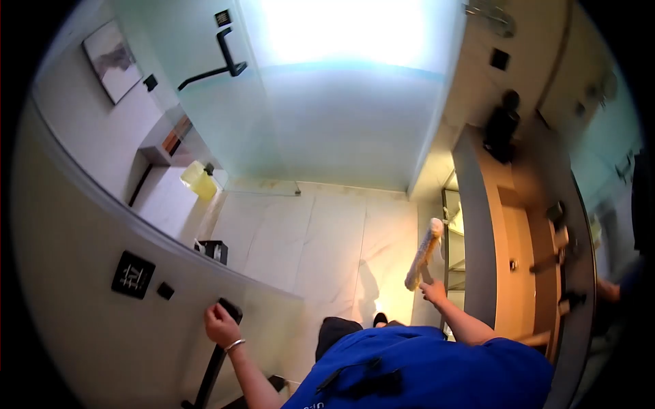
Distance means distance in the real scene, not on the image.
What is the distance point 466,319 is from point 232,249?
147.4 centimetres

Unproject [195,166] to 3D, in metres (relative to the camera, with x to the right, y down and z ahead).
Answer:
(-1.081, -0.285, 1.423)

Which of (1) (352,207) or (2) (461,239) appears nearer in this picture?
(2) (461,239)

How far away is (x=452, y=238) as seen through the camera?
1042mm

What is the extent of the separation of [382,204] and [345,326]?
999 millimetres

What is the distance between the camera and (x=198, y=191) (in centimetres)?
152.9

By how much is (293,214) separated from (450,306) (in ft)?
4.22

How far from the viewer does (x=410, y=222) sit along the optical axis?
142.6 centimetres

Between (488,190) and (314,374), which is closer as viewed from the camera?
(314,374)

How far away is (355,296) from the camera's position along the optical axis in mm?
1223

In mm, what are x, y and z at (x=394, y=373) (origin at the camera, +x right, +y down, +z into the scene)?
(74, 196, 170)

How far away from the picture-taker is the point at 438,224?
0.53m

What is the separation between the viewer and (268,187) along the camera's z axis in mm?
1645

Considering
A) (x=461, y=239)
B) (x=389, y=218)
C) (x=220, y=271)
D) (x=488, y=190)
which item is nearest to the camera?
(x=220, y=271)

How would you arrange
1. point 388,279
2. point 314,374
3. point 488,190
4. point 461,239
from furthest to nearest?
point 388,279 → point 461,239 → point 488,190 → point 314,374

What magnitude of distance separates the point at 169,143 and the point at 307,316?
243.4 centimetres

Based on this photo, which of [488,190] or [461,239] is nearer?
[488,190]

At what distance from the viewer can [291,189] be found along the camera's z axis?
1.63m

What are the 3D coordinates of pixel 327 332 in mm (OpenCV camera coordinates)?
(-8, 461, 638)

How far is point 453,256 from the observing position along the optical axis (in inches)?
38.80

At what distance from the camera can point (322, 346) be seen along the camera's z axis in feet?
1.76

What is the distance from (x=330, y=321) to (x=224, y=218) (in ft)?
4.02

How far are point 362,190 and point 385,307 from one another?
867mm
